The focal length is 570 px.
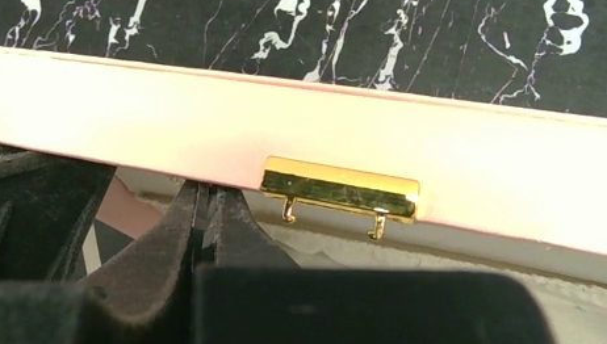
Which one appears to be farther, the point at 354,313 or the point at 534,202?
the point at 534,202

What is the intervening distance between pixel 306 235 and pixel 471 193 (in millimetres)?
134

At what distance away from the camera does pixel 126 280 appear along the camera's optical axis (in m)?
0.080

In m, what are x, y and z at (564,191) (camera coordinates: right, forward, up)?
(0.049, 0.115, -0.003)

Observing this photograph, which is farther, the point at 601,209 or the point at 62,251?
the point at 62,251

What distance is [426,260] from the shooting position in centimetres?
24.0

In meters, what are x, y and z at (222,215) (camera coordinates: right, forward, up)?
(-0.016, 0.112, -0.009)

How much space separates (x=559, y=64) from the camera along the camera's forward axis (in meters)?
0.353

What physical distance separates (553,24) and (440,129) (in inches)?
10.90

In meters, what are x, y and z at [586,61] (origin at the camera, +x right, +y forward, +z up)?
(0.166, 0.351, 0.066)

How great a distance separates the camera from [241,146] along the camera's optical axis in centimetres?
12.8

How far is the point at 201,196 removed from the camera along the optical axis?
0.127 m

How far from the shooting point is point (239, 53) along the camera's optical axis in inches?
15.41

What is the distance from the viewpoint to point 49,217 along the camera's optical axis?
140 mm

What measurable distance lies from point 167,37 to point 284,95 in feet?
0.984

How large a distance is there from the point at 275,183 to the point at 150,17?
0.328 meters

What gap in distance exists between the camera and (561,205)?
114mm

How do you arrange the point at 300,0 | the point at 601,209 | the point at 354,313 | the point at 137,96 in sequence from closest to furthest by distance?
the point at 354,313
the point at 601,209
the point at 137,96
the point at 300,0

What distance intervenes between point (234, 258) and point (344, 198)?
36mm

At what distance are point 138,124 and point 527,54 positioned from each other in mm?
289

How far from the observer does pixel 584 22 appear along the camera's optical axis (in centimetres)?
35.4

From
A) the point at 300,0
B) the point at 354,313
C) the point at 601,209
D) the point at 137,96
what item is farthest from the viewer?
the point at 300,0
